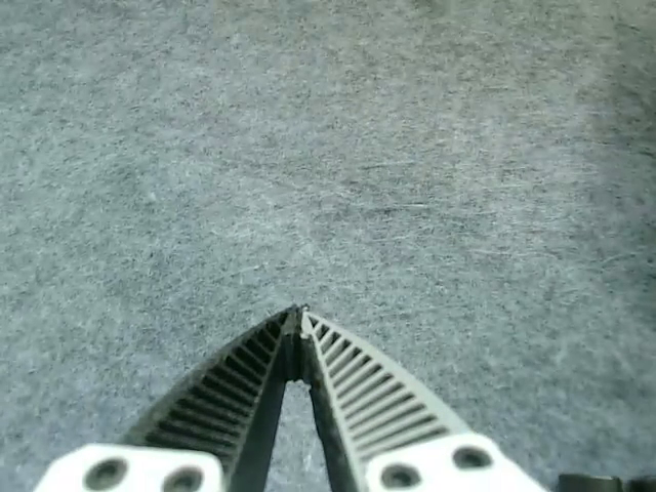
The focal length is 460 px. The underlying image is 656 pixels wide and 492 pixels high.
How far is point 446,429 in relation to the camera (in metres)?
0.082

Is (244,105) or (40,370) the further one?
(244,105)

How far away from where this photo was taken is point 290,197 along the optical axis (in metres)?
0.214

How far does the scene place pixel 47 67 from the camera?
0.884 ft

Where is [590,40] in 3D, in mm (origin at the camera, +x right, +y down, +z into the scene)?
(138, -108, 244)

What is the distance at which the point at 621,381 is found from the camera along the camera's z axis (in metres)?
0.166

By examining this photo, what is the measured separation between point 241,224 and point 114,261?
5.8 cm

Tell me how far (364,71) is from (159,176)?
11.9cm

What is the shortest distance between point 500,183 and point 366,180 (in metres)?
0.060

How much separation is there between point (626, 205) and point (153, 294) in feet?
0.673

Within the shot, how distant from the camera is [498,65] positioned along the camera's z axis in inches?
9.50

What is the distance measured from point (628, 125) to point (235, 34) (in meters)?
0.212

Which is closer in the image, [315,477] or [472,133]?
[315,477]

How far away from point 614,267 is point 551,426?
0.231 ft

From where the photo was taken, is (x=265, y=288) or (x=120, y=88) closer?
(x=265, y=288)

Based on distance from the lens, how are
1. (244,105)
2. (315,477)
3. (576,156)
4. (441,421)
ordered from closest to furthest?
(441,421) < (315,477) < (576,156) < (244,105)

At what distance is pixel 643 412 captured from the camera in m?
0.160

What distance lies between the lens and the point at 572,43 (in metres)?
0.244

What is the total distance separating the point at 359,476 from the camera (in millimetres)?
74

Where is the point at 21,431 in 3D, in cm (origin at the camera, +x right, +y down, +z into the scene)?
(-11.6, 7.0, 17.5)

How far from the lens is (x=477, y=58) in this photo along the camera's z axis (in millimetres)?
244

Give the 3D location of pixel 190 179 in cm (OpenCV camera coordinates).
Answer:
(-6.7, -3.1, 22.3)

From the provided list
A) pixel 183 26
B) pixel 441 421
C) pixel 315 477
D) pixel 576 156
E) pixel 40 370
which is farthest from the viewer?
pixel 183 26
